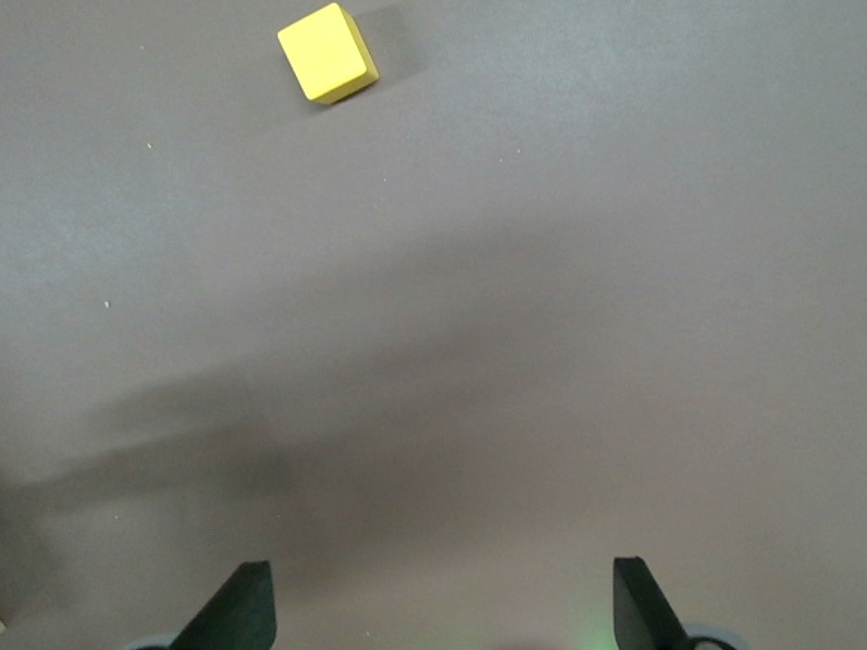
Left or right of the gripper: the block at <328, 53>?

left

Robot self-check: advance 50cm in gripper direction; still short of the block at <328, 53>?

No

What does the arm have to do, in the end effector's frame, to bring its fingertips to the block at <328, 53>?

9.8cm to the left, 24.9cm up, 28.2cm forward

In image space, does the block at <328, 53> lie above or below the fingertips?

Above

